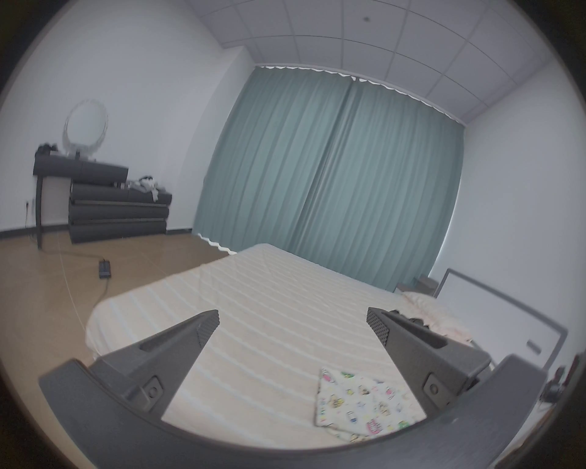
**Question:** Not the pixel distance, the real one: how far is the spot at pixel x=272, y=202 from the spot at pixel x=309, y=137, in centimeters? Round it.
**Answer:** 91 cm

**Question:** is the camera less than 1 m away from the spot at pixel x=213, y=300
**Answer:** yes

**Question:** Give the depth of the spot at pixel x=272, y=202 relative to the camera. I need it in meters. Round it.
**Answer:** 1.90 m

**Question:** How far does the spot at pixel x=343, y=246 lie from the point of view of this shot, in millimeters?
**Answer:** 1758 mm

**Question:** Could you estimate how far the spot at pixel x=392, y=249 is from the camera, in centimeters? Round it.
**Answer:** 165 cm

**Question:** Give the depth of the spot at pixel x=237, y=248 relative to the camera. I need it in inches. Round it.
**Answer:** 81 in

